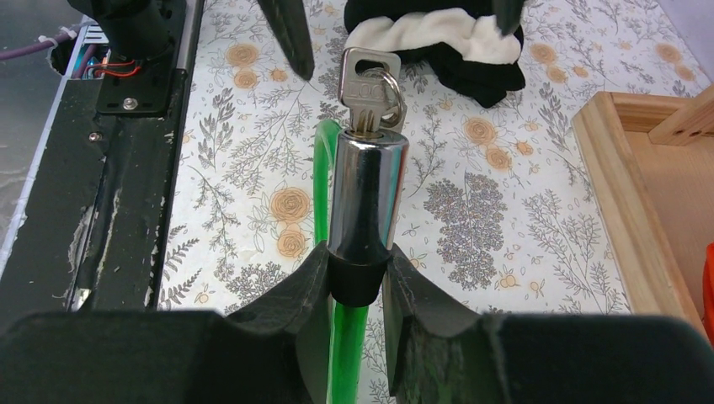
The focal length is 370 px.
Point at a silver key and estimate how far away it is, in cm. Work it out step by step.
Location: (363, 97)
Endpoints: (360, 132), (373, 50)
Size in the image = √((373 - 360)² + (132 - 50)²) = 83 px
True size ≈ 2.2 cm
Distance from the camera = focal length × true size / size in the image = 370 × 2.2 / 83 = 9.8 cm
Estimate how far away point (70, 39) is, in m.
0.43
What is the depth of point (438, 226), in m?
0.37
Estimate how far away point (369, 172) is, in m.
0.10
